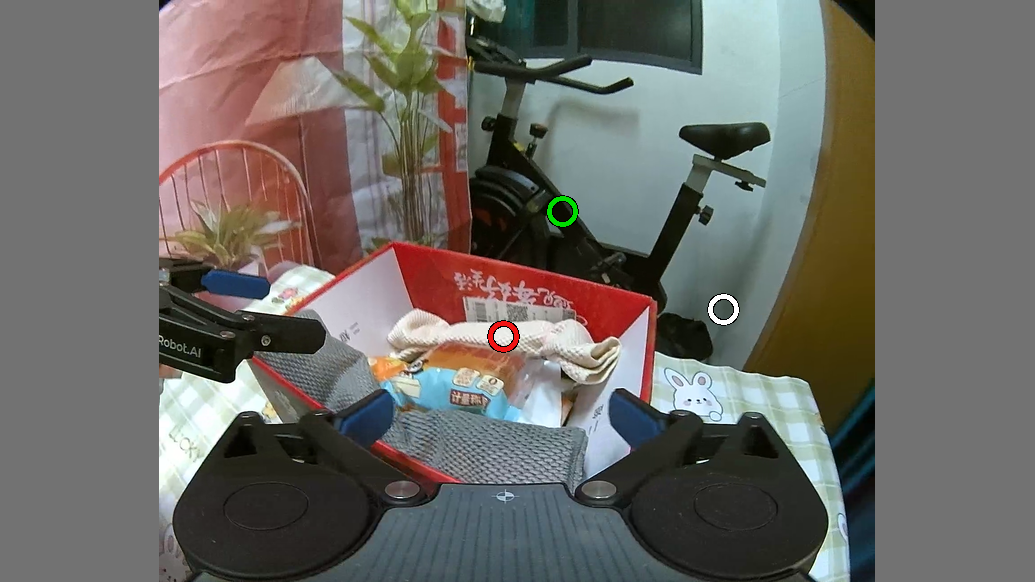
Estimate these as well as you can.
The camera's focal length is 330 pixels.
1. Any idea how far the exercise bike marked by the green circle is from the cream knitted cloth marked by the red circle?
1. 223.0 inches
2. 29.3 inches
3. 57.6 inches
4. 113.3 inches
2
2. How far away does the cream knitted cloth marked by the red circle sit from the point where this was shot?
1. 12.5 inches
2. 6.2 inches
1
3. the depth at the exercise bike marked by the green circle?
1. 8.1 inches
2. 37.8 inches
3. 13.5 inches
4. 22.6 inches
2
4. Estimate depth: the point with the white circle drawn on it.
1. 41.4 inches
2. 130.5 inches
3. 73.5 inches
1
